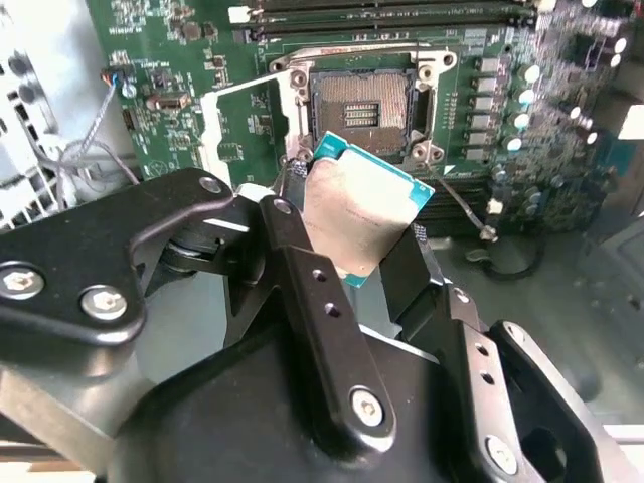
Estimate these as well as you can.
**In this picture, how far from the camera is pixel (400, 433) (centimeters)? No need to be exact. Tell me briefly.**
From the viewpoint of this photo, pixel (400, 433) is 7cm away.

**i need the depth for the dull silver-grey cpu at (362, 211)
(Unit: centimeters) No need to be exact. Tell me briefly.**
The depth of the dull silver-grey cpu at (362, 211) is 15cm.

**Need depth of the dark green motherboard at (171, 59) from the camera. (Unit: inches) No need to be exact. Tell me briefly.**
The camera sees the dark green motherboard at (171, 59) at a depth of 9in.

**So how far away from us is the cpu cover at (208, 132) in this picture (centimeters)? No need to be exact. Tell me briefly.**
The camera is separated from the cpu cover at (208, 132) by 19cm.

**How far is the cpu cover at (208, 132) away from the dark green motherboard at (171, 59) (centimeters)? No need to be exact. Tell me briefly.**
distance from the cpu cover at (208, 132) to the dark green motherboard at (171, 59) is roughly 7cm

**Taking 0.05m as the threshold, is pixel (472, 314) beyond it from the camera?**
yes

